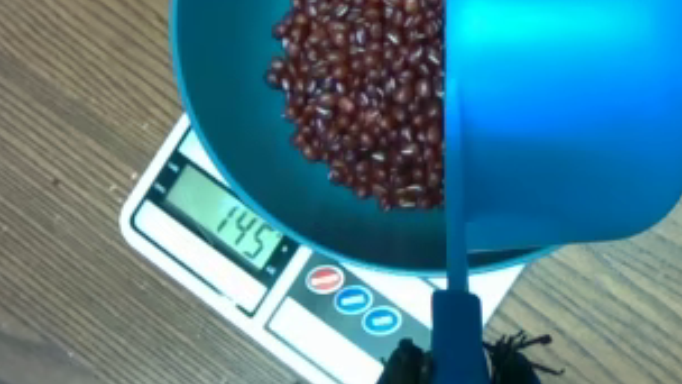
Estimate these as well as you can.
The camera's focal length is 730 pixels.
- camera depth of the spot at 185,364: 338 mm
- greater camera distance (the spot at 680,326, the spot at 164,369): The spot at 164,369
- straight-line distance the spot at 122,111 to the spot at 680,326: 265 mm
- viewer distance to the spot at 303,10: 283 mm
